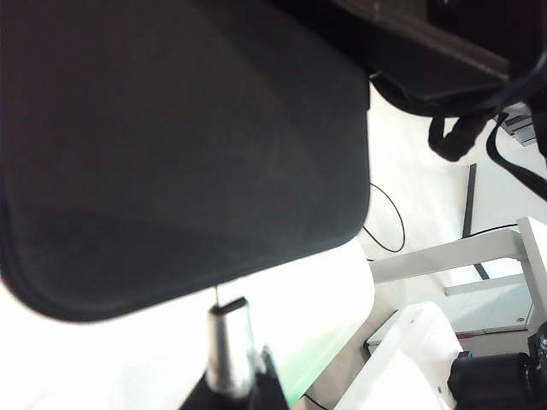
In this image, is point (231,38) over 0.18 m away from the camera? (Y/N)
N.
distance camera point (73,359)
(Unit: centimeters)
Close to 21.2 cm.
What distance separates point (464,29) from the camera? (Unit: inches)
Roughly 4.1 in from the viewpoint.
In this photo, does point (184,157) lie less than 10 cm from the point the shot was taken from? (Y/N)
Y.
